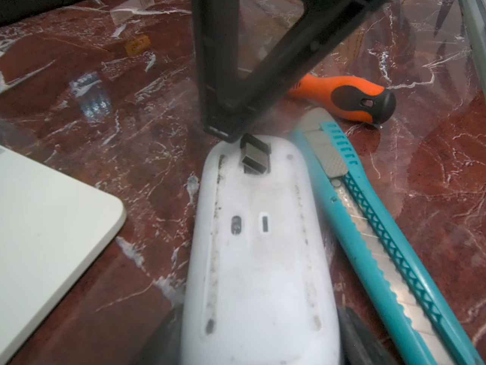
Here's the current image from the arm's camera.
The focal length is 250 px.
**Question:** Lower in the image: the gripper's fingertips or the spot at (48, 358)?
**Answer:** the spot at (48, 358)

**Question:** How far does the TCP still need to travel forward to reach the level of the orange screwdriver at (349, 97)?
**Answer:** roughly 4 inches

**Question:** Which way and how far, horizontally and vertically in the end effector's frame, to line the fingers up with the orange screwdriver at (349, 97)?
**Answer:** right 2 inches and up 2 inches

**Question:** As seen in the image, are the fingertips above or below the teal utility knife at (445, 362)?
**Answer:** above

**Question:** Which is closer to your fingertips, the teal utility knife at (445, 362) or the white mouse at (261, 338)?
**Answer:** the white mouse

